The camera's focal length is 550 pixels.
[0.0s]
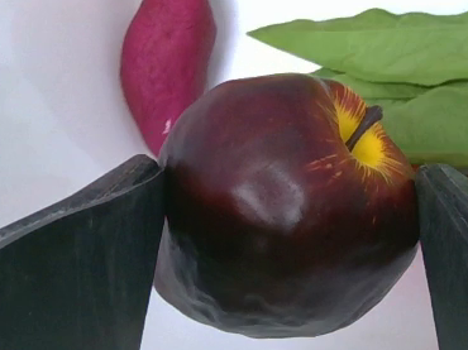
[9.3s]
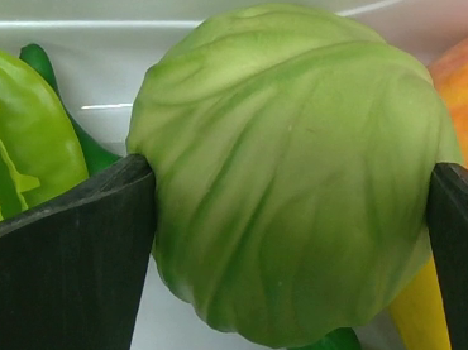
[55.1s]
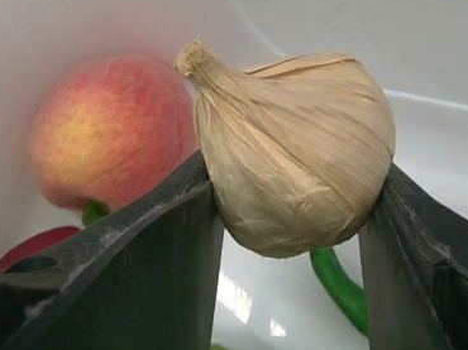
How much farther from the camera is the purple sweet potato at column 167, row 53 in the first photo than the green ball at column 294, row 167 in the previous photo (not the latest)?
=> 17.4 centimetres
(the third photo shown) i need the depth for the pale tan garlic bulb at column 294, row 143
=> 10.7 centimetres
